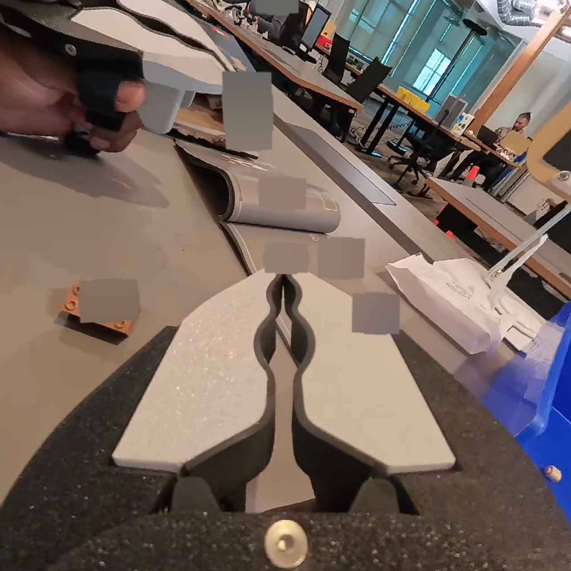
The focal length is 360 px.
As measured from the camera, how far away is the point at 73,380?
0.16 meters

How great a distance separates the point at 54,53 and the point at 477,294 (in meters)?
0.48

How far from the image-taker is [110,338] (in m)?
0.19

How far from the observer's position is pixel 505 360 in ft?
1.23

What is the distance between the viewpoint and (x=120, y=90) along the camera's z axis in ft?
0.72

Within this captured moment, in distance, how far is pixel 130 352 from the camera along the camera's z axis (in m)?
0.19

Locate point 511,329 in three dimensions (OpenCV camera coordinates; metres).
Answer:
(0.271, 0.055, 0.430)

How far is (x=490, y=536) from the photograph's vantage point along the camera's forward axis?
0.05 m

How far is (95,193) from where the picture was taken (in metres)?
0.27

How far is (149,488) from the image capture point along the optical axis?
0.191 ft

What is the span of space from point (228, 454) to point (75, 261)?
19.4cm

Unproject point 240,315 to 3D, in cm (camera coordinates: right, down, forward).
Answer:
(-1.3, 0.9, 9.9)

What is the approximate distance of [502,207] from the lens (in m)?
2.14

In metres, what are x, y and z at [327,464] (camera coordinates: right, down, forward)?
(0.008, 0.035, 0.069)
